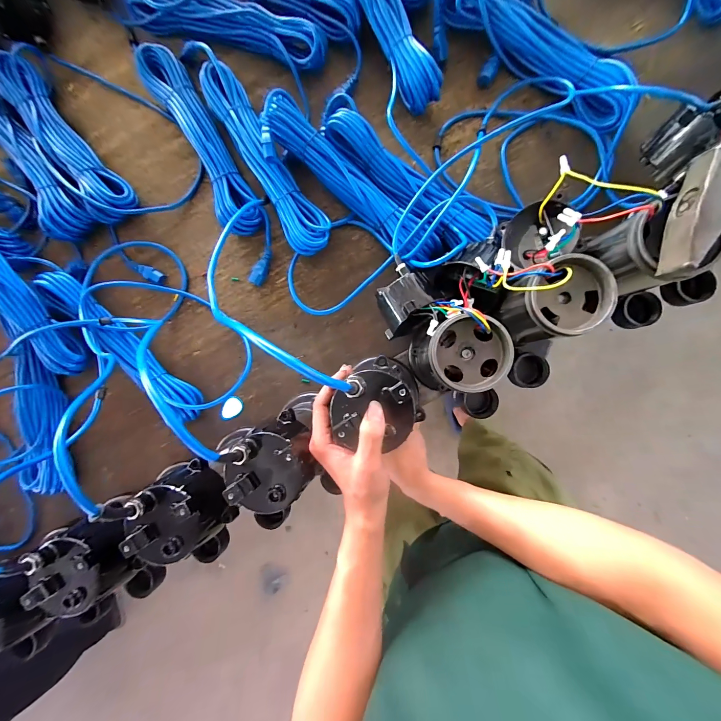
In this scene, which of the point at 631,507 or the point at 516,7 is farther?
the point at 631,507

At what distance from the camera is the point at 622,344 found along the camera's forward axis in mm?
1265

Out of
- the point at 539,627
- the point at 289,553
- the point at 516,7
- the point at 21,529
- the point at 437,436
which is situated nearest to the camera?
the point at 539,627

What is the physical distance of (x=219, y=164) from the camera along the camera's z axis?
52.8 cm

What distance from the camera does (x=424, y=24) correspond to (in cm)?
54.4

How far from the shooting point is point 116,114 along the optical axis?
59.4 cm

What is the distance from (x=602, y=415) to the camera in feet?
4.411

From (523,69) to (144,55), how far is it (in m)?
0.639

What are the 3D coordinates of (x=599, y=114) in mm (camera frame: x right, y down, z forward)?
(375, -387, 492)

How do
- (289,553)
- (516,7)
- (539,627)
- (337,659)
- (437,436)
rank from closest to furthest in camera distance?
(539,627)
(337,659)
(516,7)
(437,436)
(289,553)

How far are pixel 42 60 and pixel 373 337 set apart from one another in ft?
2.615

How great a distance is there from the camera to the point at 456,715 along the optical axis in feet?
0.727

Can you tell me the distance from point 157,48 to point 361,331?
59.6 cm

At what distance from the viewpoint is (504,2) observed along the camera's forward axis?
475 mm

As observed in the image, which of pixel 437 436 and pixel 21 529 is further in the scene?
pixel 437 436

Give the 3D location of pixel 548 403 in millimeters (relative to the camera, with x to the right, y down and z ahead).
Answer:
(819, 188, 1362)

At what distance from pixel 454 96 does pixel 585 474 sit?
59.22 inches

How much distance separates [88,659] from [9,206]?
2369mm

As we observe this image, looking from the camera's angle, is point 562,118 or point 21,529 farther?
point 21,529

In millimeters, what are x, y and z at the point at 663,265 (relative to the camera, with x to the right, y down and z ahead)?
(319, -100, 330)

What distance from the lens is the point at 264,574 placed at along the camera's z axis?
4.581 ft

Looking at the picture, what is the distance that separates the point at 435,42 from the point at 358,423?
2.104 ft

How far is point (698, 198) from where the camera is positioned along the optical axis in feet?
1.003
